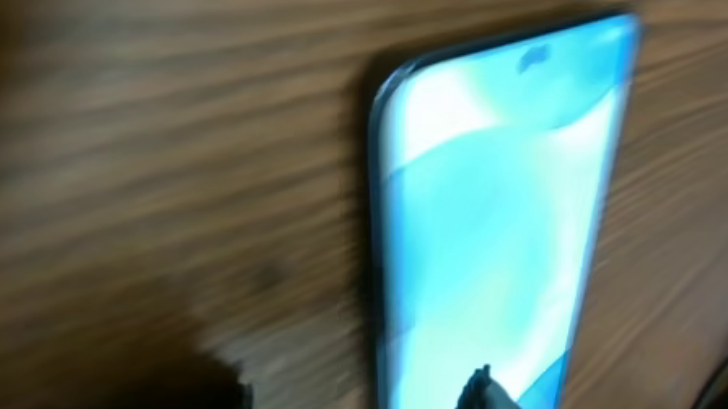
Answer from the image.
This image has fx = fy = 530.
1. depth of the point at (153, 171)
2.8 in
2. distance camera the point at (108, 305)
2.8 in
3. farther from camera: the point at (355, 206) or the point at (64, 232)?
The point at (355, 206)
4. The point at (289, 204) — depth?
3.4 in
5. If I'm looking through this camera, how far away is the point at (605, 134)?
5.5 in
